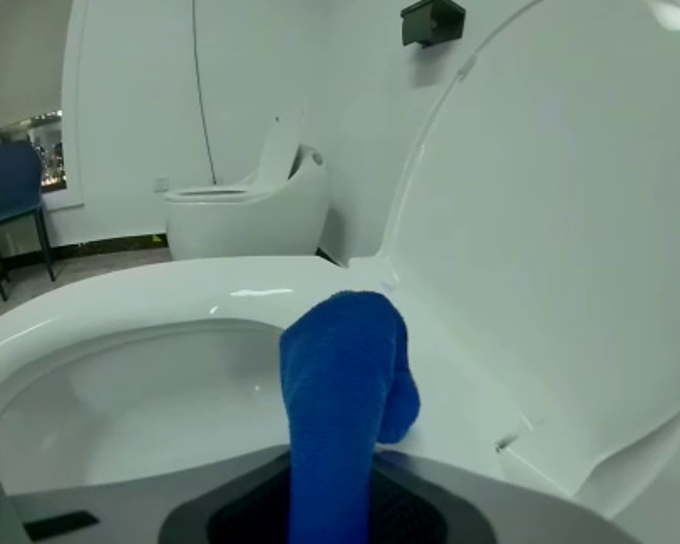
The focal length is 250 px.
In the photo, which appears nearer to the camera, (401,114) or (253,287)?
(253,287)

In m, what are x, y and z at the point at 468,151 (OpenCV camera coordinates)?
(0.138, -0.136, 0.258)

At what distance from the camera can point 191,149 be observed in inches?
54.00

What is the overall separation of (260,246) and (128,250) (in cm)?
115.2

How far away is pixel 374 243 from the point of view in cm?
102.2

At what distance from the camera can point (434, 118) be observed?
0.299 m

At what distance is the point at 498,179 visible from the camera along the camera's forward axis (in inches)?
8.81

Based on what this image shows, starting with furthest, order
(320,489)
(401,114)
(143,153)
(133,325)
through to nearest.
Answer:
(143,153), (401,114), (133,325), (320,489)

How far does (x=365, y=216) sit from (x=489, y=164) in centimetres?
84.5

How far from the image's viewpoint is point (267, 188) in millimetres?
941

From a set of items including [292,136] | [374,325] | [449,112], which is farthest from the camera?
[292,136]

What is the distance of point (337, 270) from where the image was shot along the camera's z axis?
295mm

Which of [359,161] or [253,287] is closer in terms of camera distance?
[253,287]

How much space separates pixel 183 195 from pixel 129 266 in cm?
70.9

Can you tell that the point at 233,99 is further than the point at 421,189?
Yes

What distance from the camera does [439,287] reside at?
0.873 feet

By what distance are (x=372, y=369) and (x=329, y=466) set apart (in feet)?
0.114

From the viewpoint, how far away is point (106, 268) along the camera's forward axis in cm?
112.2

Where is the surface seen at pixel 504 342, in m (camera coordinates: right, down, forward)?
(0.144, 0.056, 0.192)

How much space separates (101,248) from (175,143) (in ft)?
2.660

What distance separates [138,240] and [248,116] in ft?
3.369

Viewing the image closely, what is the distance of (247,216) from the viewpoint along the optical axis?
2.828ft

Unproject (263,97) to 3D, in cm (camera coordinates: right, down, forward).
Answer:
(-44.3, -107.1, 140.2)
